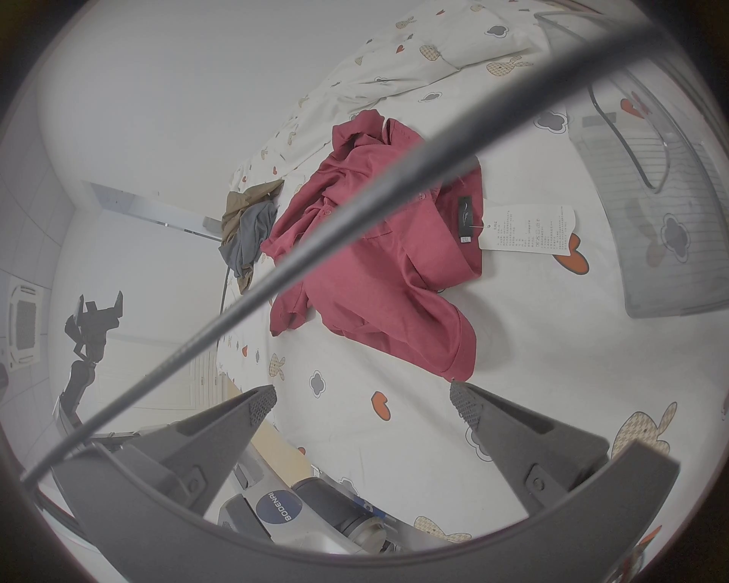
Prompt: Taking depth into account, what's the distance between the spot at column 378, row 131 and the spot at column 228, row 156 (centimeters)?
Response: In the real scene, the spot at column 378, row 131 and the spot at column 228, row 156 are separated by 146.3 cm, point to point.

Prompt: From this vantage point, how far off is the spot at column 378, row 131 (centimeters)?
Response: In camera coordinates, the spot at column 378, row 131 has a depth of 30.7 cm.

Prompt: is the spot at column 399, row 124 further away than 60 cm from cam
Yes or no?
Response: no

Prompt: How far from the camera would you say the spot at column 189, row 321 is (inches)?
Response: The spot at column 189, row 321 has a depth from the camera of 89.3 in.

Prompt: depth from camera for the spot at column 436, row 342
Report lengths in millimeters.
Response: Seen from the camera, the spot at column 436, row 342 lies at a depth of 147 mm.

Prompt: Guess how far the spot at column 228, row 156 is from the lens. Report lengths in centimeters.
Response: From where the picture was taken, the spot at column 228, row 156 is about 108.5 cm away.

